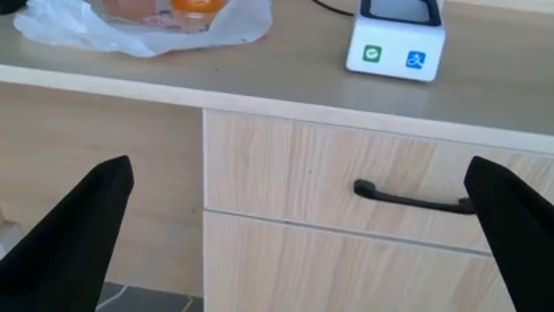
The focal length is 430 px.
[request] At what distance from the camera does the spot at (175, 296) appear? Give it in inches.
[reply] 52.8in
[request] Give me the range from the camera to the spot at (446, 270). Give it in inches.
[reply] 20.3in
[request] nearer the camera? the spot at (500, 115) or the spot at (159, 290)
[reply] the spot at (500, 115)
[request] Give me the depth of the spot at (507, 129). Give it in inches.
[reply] 16.4in
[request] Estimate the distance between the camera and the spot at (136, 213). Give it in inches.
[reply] 47.6in
